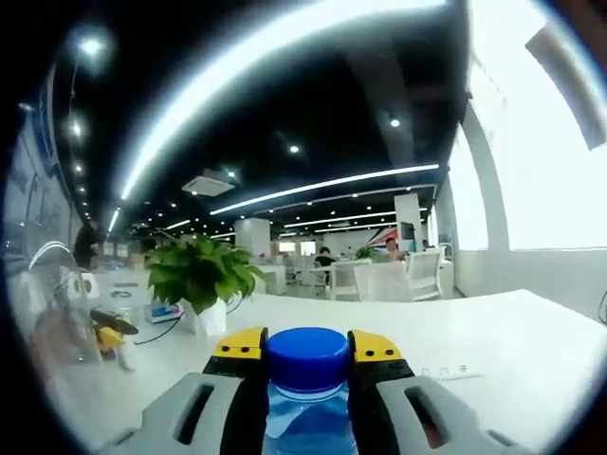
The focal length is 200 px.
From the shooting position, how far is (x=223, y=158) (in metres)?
3.134

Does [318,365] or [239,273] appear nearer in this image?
[318,365]

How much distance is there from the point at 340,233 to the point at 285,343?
5.076m

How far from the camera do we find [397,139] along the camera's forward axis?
2.769 metres

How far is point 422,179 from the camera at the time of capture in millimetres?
4096

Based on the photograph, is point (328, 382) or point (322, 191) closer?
point (328, 382)

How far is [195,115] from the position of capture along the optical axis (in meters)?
2.024

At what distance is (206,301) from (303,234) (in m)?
4.754

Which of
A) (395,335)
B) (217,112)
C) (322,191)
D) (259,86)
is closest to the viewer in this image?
(395,335)

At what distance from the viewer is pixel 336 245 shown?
5.049 metres

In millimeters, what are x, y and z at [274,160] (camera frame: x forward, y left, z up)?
(3364, 659, 1305)

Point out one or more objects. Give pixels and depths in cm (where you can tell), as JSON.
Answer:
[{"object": "smooth white table", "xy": [531, 351]}, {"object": "blue-capped bottle", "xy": [307, 384], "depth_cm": 7.0}]

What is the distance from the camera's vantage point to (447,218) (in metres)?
3.875

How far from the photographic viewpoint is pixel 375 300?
1.215 meters

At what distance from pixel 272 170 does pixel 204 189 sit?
5.085 ft

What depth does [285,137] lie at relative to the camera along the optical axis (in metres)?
2.793

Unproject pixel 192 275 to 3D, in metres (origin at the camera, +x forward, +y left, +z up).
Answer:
(0.444, 0.307, -0.106)

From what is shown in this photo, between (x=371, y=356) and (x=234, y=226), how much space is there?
229.11 inches
